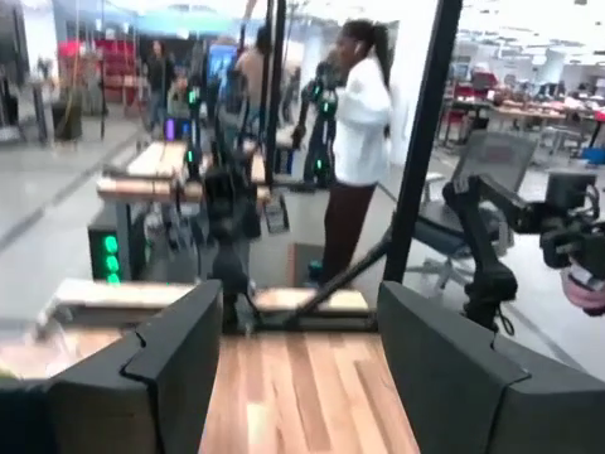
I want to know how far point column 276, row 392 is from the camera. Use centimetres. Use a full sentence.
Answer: The image puts point column 276, row 392 at a depth of 75 cm.
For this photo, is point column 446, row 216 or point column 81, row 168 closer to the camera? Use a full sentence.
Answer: Measured from the camera, the closer of point column 446, row 216 and point column 81, row 168 is point column 446, row 216.
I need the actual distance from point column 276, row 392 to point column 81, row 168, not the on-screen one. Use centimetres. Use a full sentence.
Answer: The 3D distance between point column 276, row 392 and point column 81, row 168 comes to 495 cm.
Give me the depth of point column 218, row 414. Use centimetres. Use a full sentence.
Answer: Point column 218, row 414 appears at a camera distance of 69 cm.
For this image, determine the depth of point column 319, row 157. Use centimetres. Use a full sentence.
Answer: From the lens, point column 319, row 157 is about 249 cm away.
